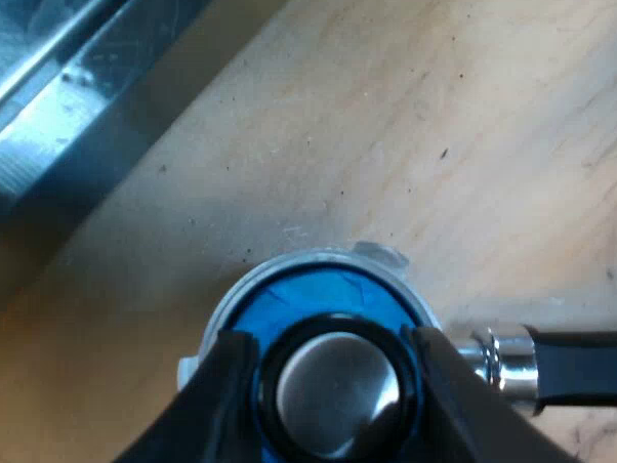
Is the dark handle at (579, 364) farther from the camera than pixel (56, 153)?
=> Yes
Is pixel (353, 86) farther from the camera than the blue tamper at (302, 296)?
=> Yes
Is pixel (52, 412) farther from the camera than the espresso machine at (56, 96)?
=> Yes
